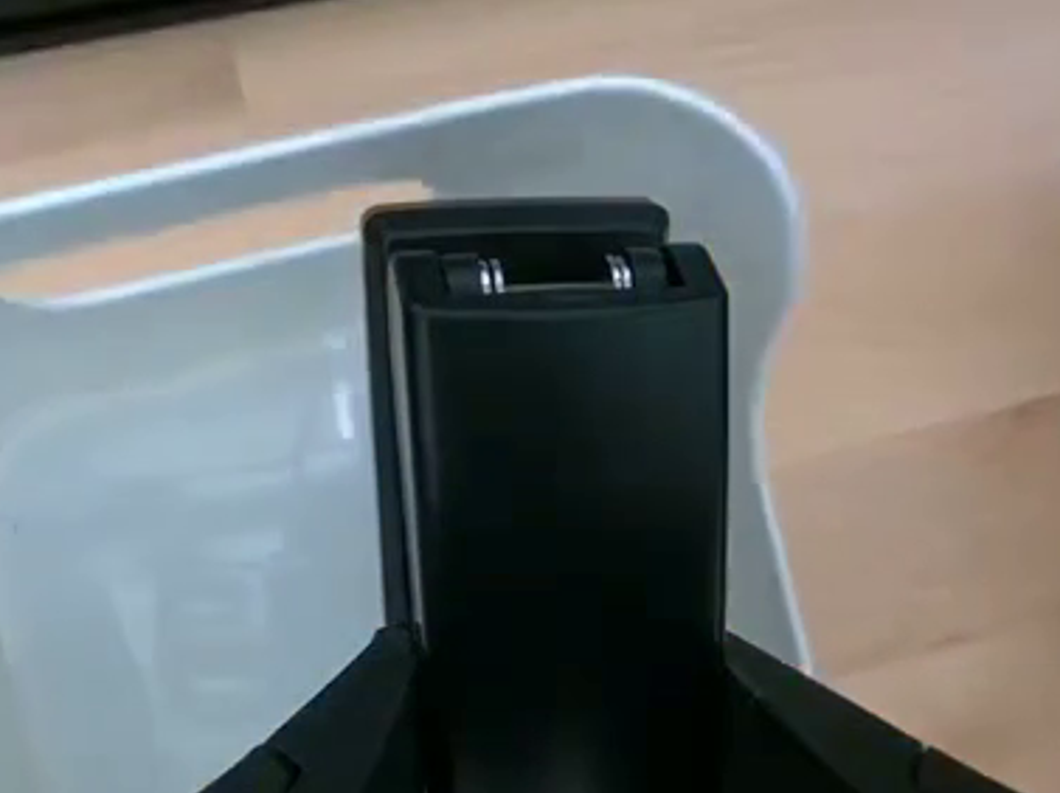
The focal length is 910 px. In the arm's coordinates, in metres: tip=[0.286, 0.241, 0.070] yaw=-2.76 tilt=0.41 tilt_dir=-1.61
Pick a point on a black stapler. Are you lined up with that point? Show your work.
Black stapler: pixel (555, 411)
Where the gripper would land: (557, 662)
Gap right in the picture ≈ -0.008 m
Gap up in the picture ≈ 0.027 m
Picture right, in the arm's axes = (cos(yaw), sin(yaw)) = (cos(-2.76), sin(-2.76)) = (-0.928, -0.372)
Picture up, in the arm's axes = (-sin(yaw), cos(yaw)) = (0.372, -0.928)
Move = gap right · picture right + gap up · picture up = -0.008 · (-0.928, -0.372) + 0.027 · (0.372, -0.928) = (0.017, -0.022) m
Target = tip + move = (0.286, 0.241) + (0.017, -0.022) = (0.303, 0.219) m
Distance to move = √(0.017² + (-0.022)²) = 0.028 m
Lined up (within 0.02 m)? 0.028 ≥ 0.02, so no
